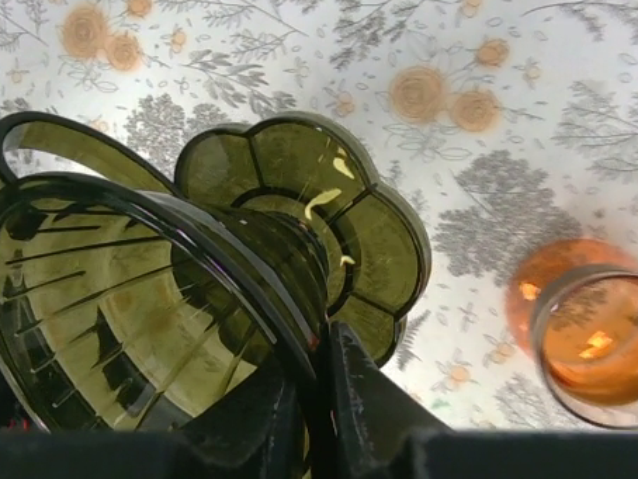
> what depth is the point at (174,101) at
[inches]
~17.3 in
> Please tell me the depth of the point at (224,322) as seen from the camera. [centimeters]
~18.0 cm
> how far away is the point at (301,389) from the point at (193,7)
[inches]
~15.7 in
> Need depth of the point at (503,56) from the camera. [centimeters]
~37.0 cm
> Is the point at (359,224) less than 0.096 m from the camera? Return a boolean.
False
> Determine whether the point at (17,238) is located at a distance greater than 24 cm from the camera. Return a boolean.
False
